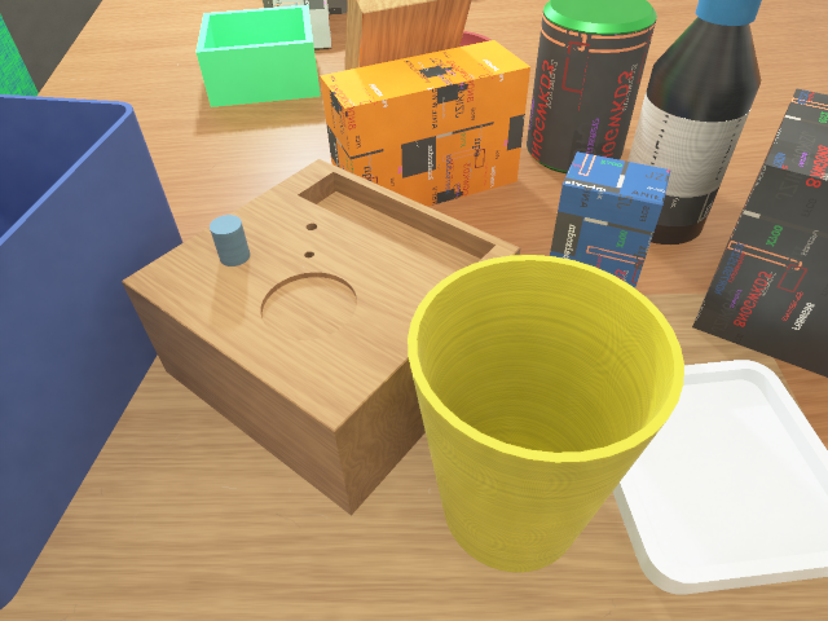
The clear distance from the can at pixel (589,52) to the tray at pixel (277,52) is 20 centimetres.
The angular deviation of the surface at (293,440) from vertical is 0°.
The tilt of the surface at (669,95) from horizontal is 90°.
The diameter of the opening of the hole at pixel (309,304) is 4 centimetres.
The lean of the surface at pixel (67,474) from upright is 0°.
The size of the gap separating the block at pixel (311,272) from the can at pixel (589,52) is 16 centimetres.
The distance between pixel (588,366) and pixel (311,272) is 13 centimetres.
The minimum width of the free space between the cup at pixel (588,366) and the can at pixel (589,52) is 23 centimetres.
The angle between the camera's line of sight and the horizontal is 45°.
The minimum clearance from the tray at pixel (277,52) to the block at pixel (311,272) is 22 centimetres.
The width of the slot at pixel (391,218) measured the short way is 3 centimetres.
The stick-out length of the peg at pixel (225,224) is 2 centimetres.
